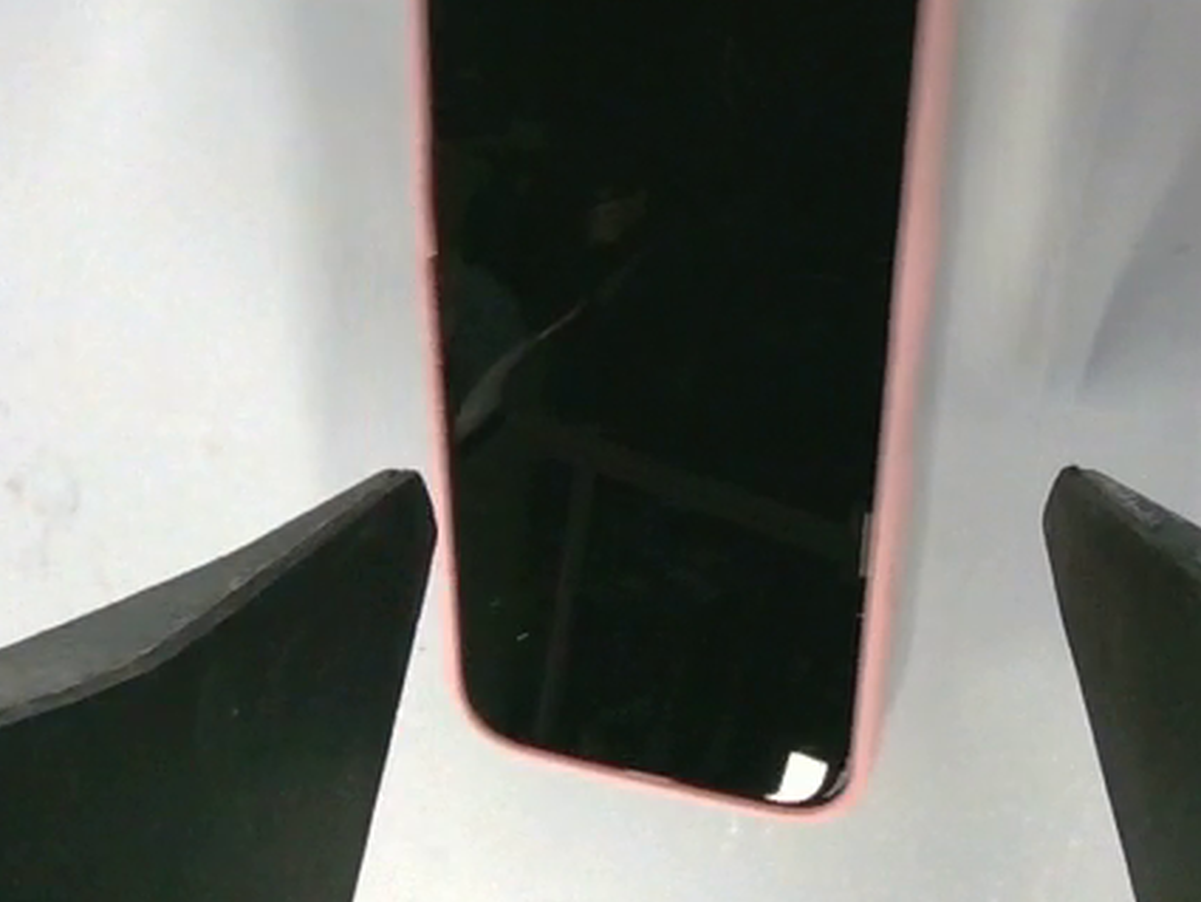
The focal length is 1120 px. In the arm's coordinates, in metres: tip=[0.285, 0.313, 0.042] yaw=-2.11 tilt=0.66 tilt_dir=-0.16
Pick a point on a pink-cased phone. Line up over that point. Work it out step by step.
Pink-cased phone: pixel (911, 306)
Going straight down, the gripper lands at: (761, 421)
Error right in the picture ~ 0.020 m
Error up in the picture ~ 0.017 m
Picture right, in the arm's axes = (cos(yaw), sin(yaw)) = (cos(-2.11), sin(-2.11)) = (-0.513, -0.858)
Picture up, in the arm's axes = (-sin(yaw), cos(yaw)) = (0.858, -0.513)
Move = error right * picture right + error up * picture up = 0.020 * (-0.513, -0.858) + 0.017 * (0.858, -0.513) = (0.004, -0.026) m
New position = tip + move = (0.285, 0.313) + (0.004, -0.026) = (0.289, 0.287) m
Distance to move = sqrt(0.004**2 + (-0.026)**2) = 0.026 m
Lined up to begin with (within 0.02 m)? 0.026 >= 0.02, so no
